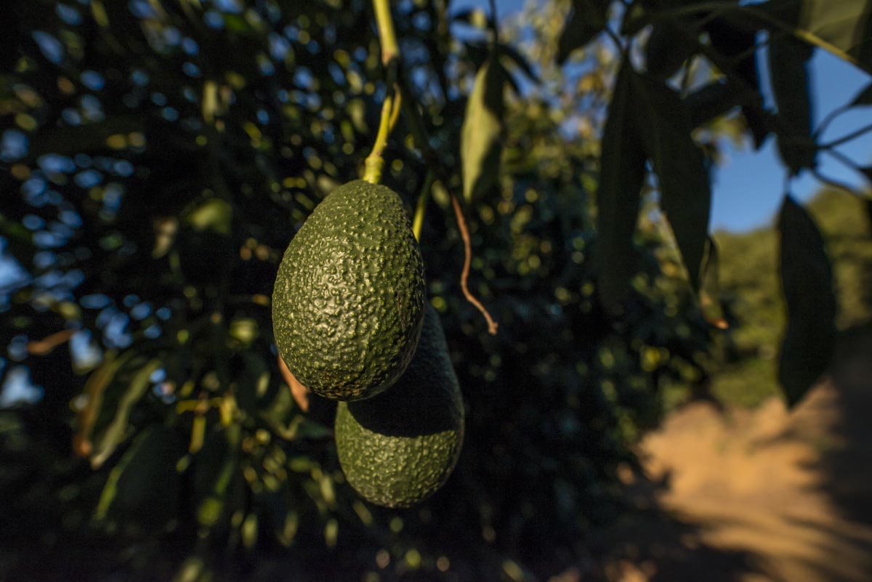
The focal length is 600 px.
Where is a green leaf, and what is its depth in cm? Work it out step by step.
Position in the image: (619, 192)
Edge pixels: (612, 309), (626, 60)
Span in the image = sqrt((626 - 612)^2 + (309 - 60)^2) = 249 px
Real span ≈ 14.8 cm
Depth = focal length * real span / span in the image = 600 * 14.8 / 249 = 35.7 cm
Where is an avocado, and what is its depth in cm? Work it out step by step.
Position in the image: (350, 293)
Edge pixels: (335, 398), (366, 182)
Span in the image = sqrt((366 - 335)^2 + (398 - 182)^2) = 218 px
Real span ≈ 8.8 cm
Depth = focal length * real span / span in the image = 600 * 8.8 / 218 = 24.2 cm
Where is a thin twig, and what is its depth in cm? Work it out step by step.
Position in the image: (466, 266)
Edge pixels: (453, 194), (487, 332)
Span in the image = sqrt((487 - 453)^2 + (332 - 194)^2) = 142 px
Real span ≈ 7.1 cm
Depth = focal length * real span / span in the image = 600 * 7.1 / 142 = 30.0 cm
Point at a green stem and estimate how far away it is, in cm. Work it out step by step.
Position in the image: (422, 205)
Edge pixels: (415, 240), (430, 170)
Span in the image = sqrt((430 - 415)^2 + (240 - 170)^2) = 72 px
Real span ≈ 3.4 cm
Depth = focal length * real span / span in the image = 600 * 3.4 / 72 = 28.3 cm
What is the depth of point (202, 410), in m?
0.38
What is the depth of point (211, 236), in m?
0.38
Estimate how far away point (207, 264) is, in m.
0.39
